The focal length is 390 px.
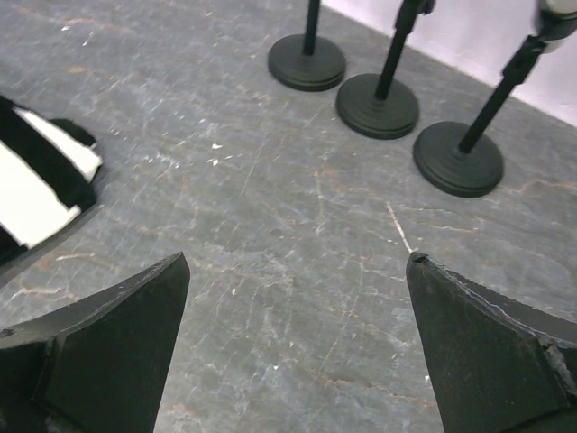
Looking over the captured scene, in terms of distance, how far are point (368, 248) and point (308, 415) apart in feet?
0.556

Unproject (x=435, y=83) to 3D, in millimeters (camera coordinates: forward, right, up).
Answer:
(559, 215, 194)

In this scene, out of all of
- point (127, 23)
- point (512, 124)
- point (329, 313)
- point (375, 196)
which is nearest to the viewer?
point (329, 313)

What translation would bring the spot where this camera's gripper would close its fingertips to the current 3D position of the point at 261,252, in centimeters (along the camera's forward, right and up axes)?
(24.4, -3.0, -1.9)

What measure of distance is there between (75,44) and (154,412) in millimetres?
578

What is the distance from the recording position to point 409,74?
1.857 feet

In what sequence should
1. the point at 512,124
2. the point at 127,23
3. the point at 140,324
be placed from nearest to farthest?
1. the point at 140,324
2. the point at 512,124
3. the point at 127,23

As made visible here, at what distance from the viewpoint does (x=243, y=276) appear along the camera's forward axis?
377 mm

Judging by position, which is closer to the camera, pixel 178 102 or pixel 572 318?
pixel 572 318

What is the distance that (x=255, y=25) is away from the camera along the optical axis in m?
0.600

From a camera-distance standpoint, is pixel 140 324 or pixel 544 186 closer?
pixel 140 324

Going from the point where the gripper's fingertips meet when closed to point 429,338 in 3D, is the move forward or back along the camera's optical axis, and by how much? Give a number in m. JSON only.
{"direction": "back", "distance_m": 0.026}

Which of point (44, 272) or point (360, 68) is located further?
point (360, 68)

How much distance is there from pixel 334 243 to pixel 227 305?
124 mm

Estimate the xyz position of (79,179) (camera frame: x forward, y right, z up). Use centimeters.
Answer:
(39.2, -20.7, 3.6)

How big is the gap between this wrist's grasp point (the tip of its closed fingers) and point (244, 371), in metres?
0.218

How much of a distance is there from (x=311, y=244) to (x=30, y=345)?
0.342m

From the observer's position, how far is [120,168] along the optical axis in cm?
43.7

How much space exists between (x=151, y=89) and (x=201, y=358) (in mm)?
349

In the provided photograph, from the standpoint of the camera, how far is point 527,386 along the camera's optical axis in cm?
7.0

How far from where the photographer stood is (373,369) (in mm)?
338

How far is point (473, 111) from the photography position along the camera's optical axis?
0.532 metres

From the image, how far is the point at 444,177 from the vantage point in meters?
0.445

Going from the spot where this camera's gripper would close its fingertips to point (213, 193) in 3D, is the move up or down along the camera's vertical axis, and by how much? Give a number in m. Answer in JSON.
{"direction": "up", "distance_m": 0.042}

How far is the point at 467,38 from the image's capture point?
0.578 m

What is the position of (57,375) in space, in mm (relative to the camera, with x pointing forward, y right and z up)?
(71, -42, -29)

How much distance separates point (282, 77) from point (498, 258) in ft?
1.144
